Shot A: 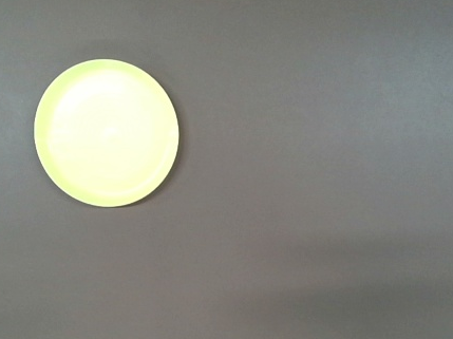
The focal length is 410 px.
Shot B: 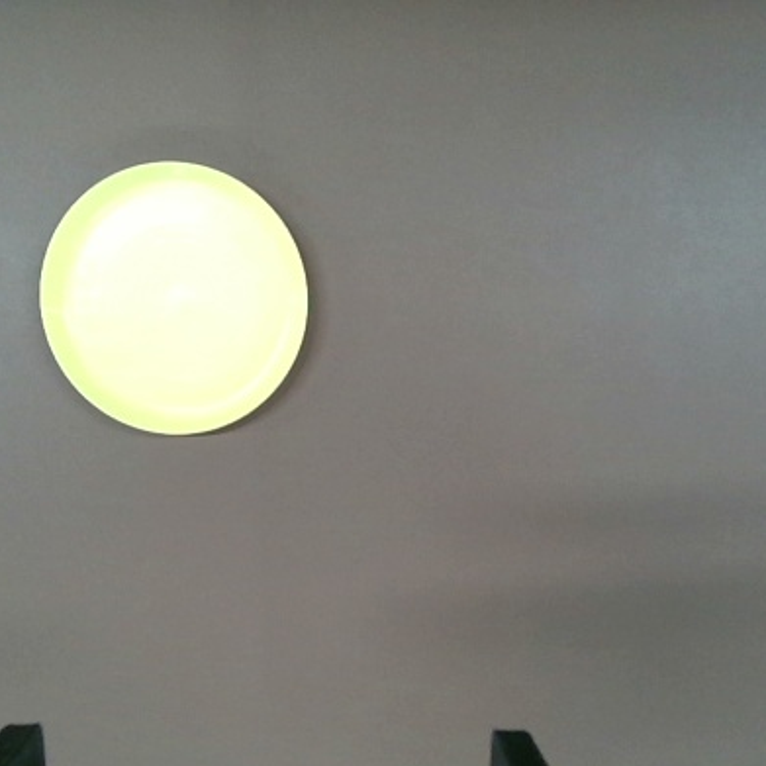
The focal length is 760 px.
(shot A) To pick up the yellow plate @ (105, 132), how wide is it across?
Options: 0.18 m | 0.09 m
0.18 m
